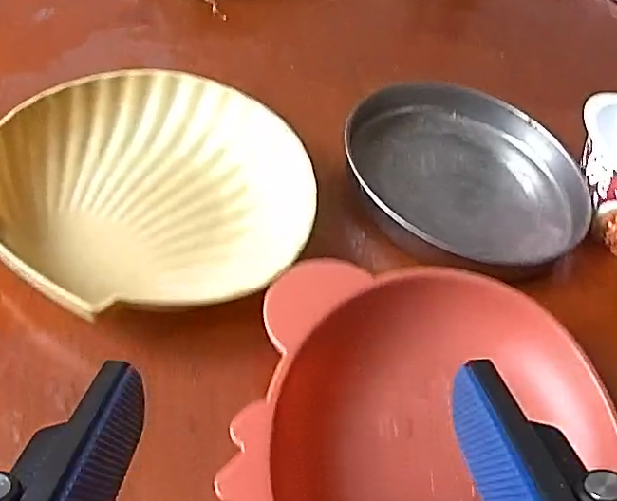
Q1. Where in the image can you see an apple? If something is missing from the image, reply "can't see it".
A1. can't see it

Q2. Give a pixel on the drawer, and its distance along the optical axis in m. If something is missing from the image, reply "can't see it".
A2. can't see it

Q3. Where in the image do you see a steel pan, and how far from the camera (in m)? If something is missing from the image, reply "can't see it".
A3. 466,177, 0.318 m

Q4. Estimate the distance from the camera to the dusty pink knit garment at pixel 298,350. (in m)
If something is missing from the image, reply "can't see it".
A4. can't see it

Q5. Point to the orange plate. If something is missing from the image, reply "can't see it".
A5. 428,476

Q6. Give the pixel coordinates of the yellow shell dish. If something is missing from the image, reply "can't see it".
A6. 148,192

